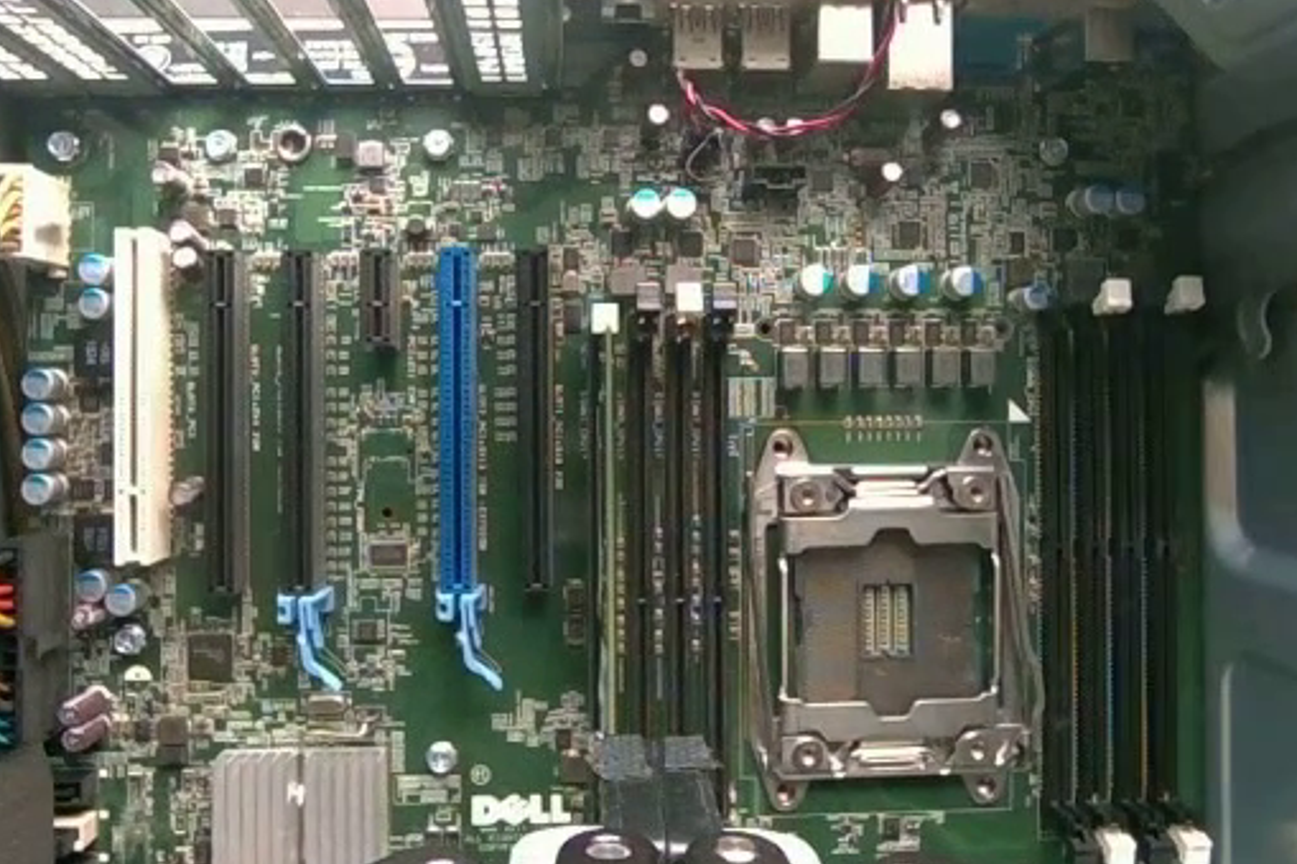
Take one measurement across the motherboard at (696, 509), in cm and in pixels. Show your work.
True span ≈ 31.0 cm
Edges: (65, 520), (1193, 501)
Apparent span = √((1193 - 65)² + (520 - 501)²) = 1128 px
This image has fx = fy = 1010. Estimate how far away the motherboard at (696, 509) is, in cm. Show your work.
Distance = focal length · true span / apparent span = 1010 · 31.0 / 1128 = 27.8 cm
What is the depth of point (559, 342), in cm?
27.4
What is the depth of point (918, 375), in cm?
27.2
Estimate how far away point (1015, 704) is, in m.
0.276
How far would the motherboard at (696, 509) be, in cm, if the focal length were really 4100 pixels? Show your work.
Distance = focal length · true span / apparent span = 4100 · 31.0 / 1128 = 112.7 cm
